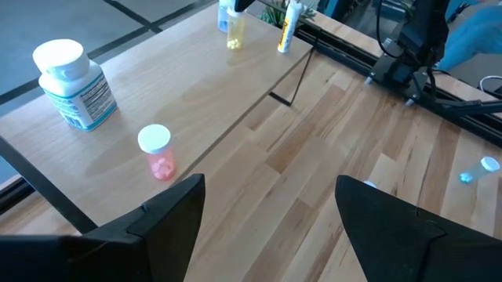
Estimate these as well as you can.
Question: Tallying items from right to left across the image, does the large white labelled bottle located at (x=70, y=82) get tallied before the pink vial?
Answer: no

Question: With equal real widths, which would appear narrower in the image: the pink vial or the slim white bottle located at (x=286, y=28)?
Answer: the slim white bottle

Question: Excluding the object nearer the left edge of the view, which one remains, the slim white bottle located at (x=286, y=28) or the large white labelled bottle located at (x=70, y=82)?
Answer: the slim white bottle

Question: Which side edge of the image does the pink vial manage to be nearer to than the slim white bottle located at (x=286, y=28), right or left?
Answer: left

